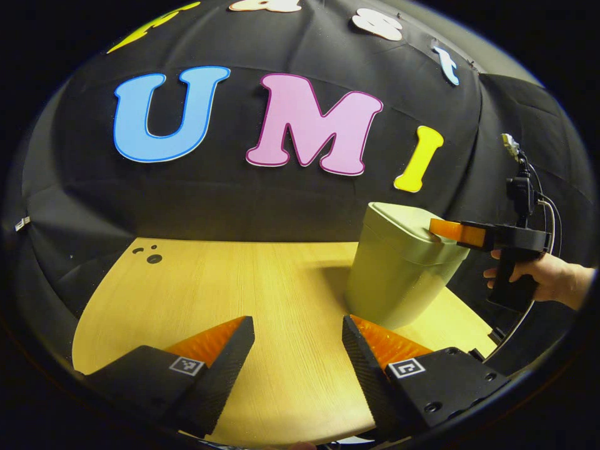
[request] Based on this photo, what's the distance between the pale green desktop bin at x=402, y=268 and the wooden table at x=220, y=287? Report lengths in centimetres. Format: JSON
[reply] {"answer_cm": 43.3}
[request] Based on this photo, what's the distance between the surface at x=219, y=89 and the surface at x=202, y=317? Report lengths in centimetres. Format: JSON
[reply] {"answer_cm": 61.2}
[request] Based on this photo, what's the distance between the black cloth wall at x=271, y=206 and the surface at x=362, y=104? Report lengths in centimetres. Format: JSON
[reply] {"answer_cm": 44.3}
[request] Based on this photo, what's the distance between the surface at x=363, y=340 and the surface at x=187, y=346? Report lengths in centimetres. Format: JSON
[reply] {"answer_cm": 10.8}
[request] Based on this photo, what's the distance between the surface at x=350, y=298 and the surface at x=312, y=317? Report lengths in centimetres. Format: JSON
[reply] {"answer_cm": 11.7}
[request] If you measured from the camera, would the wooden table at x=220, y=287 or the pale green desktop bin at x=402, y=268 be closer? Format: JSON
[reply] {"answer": "pale green desktop bin"}
